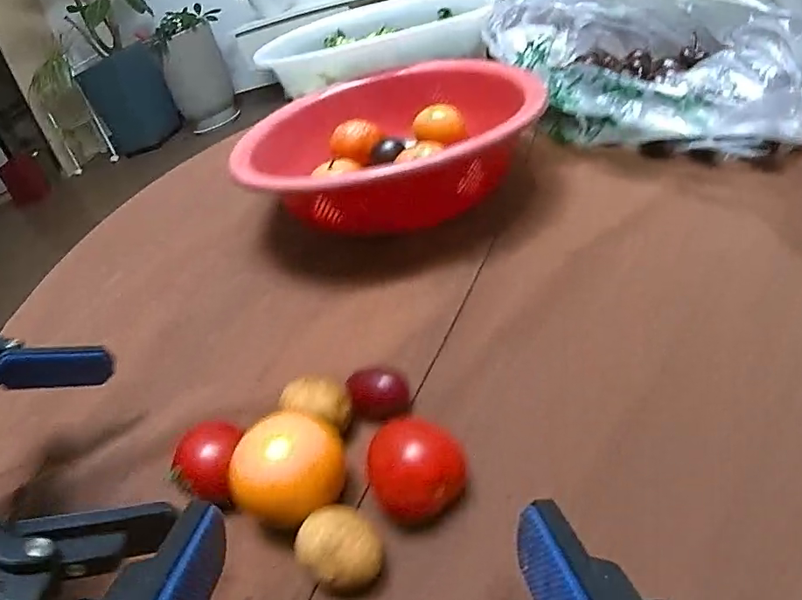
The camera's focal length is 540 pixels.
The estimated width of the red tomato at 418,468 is 3.2 cm.
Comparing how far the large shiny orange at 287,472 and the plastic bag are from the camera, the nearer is the large shiny orange.
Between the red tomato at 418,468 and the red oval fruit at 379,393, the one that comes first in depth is the red tomato.
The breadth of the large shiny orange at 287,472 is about 3.7 cm.
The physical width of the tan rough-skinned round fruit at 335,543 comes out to 2.8 cm.
